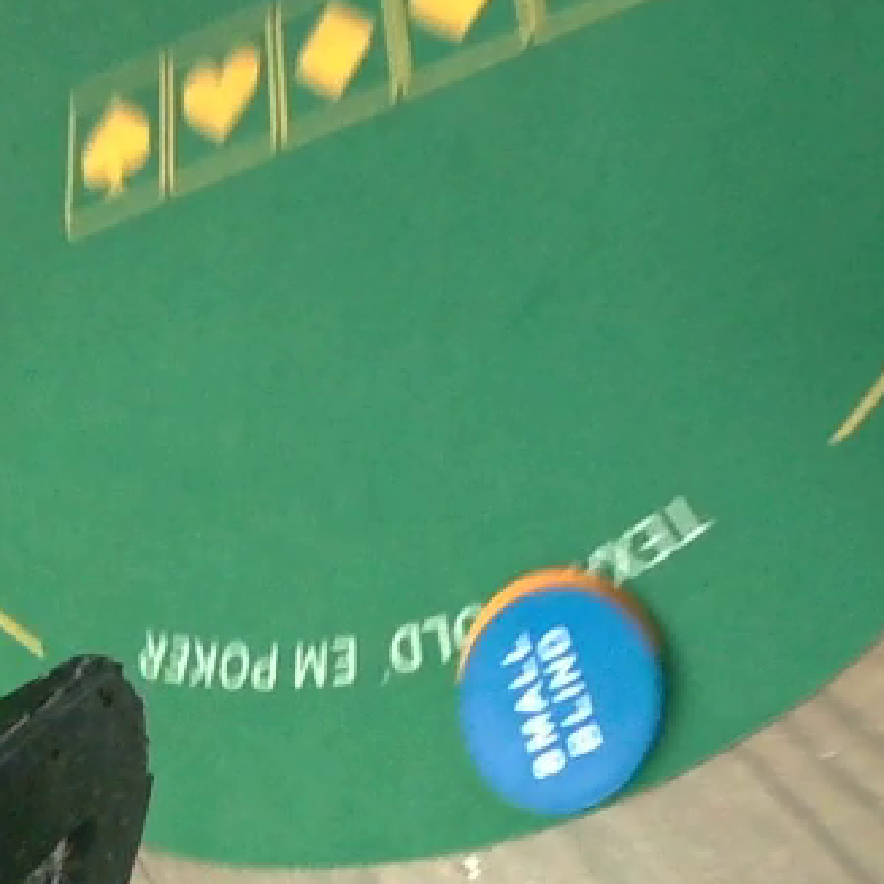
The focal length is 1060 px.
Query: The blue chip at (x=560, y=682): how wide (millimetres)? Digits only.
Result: 48
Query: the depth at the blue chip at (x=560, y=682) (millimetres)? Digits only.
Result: 237
